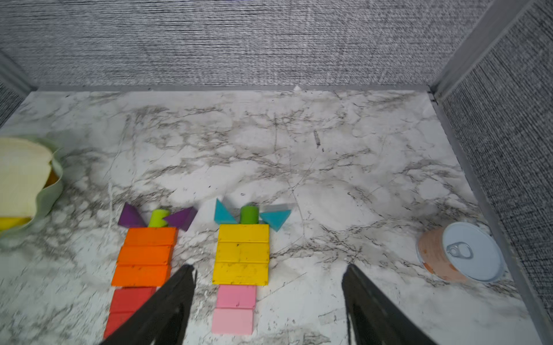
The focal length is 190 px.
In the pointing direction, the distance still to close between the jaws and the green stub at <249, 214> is 222 mm.
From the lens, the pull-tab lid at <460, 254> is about 274 mm away.
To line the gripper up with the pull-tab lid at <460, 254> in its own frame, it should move 268 mm right and 136 mm down.
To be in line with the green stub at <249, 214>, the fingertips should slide 41 mm left.
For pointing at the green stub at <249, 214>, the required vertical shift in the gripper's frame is down.
